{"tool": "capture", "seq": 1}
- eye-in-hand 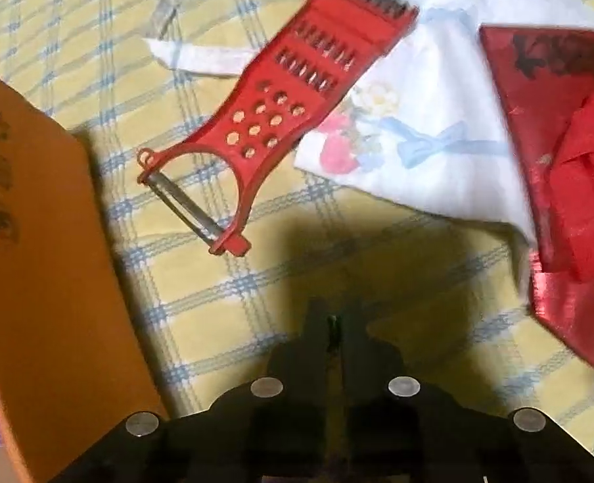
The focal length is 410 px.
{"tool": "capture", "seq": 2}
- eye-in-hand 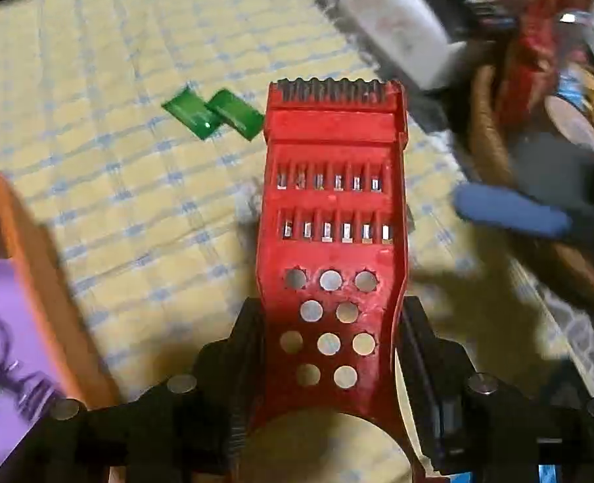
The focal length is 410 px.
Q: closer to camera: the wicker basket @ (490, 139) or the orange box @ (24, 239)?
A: orange box
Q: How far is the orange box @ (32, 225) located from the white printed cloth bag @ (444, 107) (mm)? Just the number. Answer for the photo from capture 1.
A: 193
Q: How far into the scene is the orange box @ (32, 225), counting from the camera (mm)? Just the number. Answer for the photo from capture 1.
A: 132
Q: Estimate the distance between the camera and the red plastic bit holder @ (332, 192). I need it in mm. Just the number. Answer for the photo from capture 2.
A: 129
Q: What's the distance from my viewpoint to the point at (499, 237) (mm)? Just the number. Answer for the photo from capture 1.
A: 181
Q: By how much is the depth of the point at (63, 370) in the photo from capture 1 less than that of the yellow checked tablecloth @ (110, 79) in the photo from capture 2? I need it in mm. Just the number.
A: 207
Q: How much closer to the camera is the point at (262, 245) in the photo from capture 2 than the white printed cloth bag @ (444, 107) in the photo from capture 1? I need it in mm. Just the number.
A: 57
